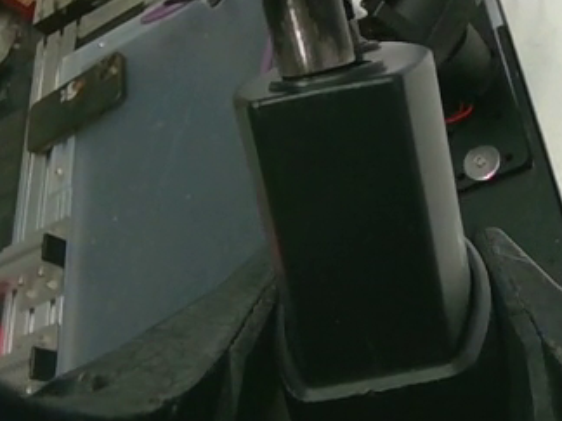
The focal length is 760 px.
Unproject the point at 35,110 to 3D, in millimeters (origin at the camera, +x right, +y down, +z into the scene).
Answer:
(-290, -123, 958)

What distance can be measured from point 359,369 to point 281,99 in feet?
0.119

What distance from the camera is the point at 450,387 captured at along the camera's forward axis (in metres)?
0.096

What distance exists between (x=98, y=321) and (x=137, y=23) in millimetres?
355

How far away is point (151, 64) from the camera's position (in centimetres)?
87.1

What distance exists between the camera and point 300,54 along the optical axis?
0.298ft

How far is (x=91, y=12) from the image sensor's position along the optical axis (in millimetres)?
989

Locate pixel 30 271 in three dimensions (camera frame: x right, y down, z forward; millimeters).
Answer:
(-252, 60, 833)

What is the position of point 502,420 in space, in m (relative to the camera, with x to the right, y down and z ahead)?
(0.029, 0.027, 0.097)

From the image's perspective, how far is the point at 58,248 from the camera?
2.741 feet

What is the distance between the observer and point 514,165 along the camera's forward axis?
0.546m

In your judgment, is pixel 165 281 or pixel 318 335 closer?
pixel 318 335

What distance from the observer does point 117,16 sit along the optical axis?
37.24 inches

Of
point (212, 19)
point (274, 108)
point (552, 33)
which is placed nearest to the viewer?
point (274, 108)

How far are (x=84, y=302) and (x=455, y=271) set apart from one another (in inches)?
28.69

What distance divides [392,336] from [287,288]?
0.015 m

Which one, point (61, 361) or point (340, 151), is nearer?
point (340, 151)

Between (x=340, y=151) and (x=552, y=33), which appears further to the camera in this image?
(x=552, y=33)

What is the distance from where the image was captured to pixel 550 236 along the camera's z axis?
51.4cm

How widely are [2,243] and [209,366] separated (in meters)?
2.370

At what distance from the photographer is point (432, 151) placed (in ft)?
0.313

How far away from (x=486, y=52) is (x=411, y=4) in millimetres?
108

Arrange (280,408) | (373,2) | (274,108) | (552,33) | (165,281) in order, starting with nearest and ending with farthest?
(274,108) → (280,408) → (373,2) → (552,33) → (165,281)
